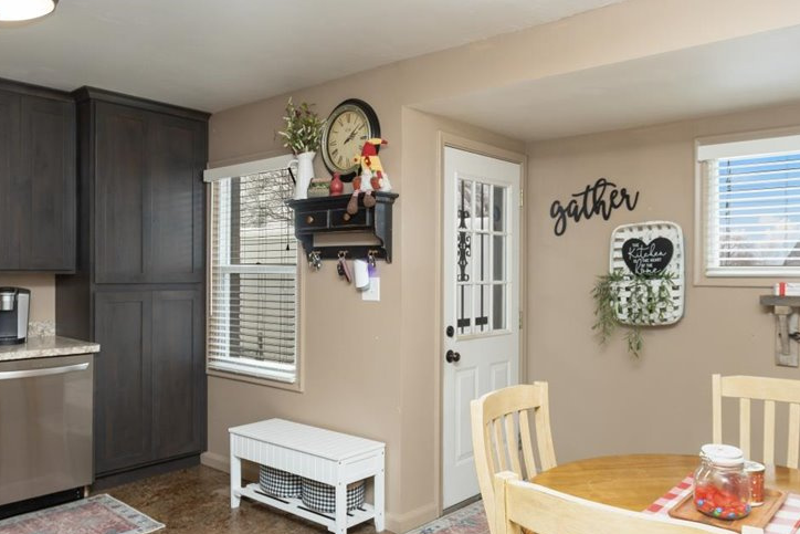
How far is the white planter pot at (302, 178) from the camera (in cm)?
401.6
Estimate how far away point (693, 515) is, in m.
1.820
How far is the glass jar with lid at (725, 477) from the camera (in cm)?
181.1
